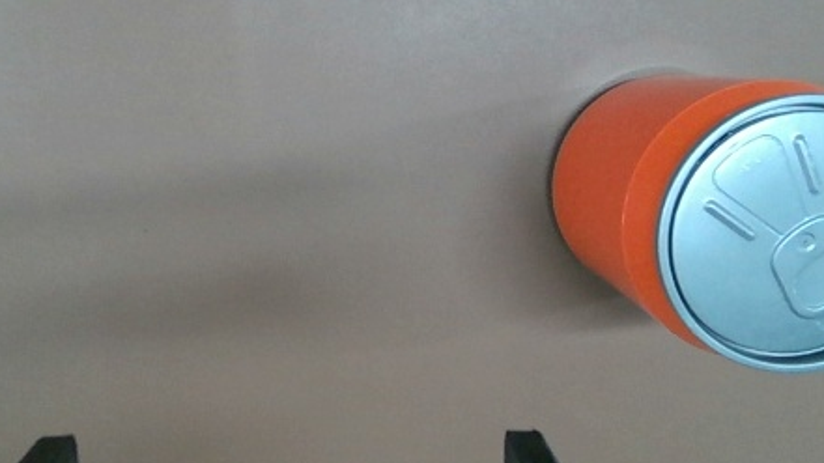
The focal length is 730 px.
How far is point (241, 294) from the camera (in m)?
0.642
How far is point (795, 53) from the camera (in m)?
0.592
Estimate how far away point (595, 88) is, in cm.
60.2
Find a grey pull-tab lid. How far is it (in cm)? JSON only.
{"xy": [798, 213], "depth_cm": 41.2}
